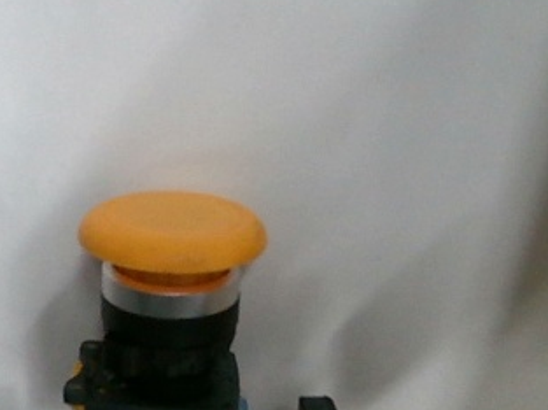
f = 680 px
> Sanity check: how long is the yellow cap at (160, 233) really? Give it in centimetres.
3.8
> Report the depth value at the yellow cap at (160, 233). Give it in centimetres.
13.3
